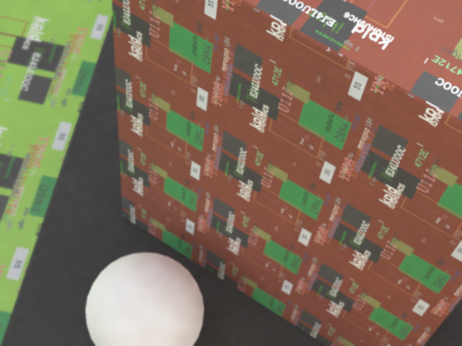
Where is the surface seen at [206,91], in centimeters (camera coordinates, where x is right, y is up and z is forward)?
(-0.9, 3.2, 35.0)

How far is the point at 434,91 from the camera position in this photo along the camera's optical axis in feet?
0.934

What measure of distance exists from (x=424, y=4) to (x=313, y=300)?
0.596 ft

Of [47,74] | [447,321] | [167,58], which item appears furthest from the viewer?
[47,74]

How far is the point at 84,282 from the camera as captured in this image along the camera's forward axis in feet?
1.564

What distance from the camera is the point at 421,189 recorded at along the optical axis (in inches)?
12.53

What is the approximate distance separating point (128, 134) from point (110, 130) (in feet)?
0.356

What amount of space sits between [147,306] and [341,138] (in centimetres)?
14.0

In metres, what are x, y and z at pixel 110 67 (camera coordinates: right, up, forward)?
(-0.072, 0.063, 0.545)

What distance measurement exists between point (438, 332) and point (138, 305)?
0.546 feet

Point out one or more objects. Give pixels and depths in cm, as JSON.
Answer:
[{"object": "ball", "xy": [144, 303], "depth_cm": 41.4}]

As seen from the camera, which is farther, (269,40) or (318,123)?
(318,123)

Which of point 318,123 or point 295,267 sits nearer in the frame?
point 318,123

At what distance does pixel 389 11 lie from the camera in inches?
11.79

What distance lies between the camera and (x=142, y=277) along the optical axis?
1.379 feet

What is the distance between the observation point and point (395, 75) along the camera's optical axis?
28.7 centimetres

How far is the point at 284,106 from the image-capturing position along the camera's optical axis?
32.8cm

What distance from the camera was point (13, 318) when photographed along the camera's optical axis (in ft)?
1.523
